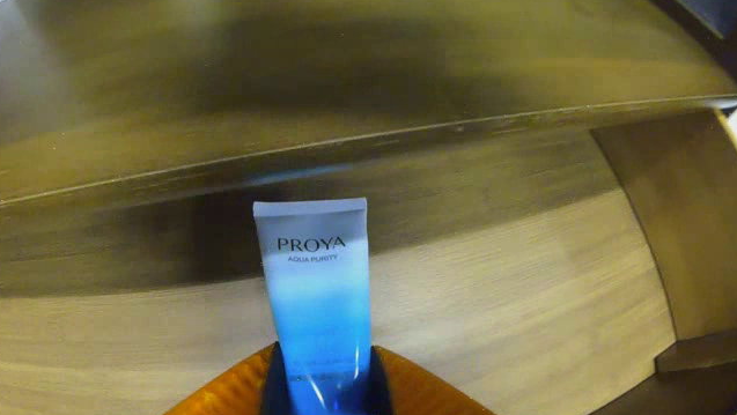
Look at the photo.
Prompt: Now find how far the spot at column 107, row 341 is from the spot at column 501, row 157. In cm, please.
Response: It comes to 24.7 cm.

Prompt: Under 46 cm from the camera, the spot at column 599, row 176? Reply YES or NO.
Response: YES

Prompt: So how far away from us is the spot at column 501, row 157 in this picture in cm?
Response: 21.4 cm from the camera.

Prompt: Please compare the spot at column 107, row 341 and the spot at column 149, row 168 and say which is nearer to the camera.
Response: The spot at column 149, row 168, I think.

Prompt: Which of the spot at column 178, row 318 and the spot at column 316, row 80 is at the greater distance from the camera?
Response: The spot at column 178, row 318, by depth.

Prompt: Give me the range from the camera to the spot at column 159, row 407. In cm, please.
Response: Looks like 13.9 cm.

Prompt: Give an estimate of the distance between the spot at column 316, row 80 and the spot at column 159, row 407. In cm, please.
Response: About 18.0 cm.

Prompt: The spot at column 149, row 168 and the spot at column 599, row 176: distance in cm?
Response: Roughly 25.0 cm in a straight line.

